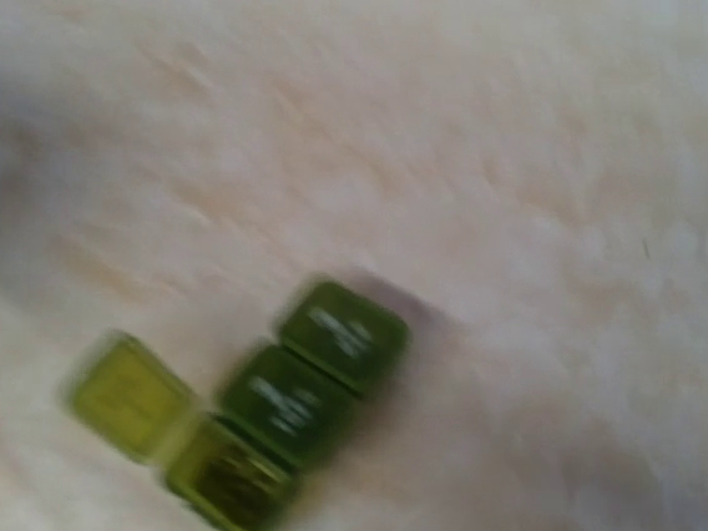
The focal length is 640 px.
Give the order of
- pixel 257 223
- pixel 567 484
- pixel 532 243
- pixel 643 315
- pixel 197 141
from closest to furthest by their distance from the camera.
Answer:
pixel 567 484
pixel 643 315
pixel 532 243
pixel 257 223
pixel 197 141

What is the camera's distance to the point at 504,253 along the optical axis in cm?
24.6

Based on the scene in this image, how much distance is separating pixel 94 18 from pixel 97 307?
21.9cm

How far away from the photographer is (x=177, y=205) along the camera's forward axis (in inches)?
10.95

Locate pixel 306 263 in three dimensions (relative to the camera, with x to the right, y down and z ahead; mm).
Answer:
(-19, -1, 253)

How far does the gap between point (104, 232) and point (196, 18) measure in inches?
6.12

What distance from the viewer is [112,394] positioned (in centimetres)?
17.8

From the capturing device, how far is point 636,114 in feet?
0.914

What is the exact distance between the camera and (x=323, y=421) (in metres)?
0.192

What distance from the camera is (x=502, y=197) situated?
260mm

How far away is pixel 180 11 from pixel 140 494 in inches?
11.05

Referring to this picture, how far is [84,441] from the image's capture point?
8.72 inches

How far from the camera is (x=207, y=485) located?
0.191 metres

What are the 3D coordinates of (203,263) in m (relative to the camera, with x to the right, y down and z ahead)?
(-0.062, -0.001, 0.259)

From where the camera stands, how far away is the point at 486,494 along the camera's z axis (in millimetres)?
197

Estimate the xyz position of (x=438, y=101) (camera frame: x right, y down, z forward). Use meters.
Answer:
(0.040, -0.078, 0.295)

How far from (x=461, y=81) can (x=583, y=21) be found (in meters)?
0.084

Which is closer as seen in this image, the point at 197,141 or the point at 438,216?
the point at 438,216

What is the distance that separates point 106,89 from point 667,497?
32.7 cm

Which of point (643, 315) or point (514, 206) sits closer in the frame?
point (643, 315)

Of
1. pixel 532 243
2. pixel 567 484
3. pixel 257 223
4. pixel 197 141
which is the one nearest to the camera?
pixel 567 484

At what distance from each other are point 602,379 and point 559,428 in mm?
25

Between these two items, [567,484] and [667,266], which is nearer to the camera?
[567,484]
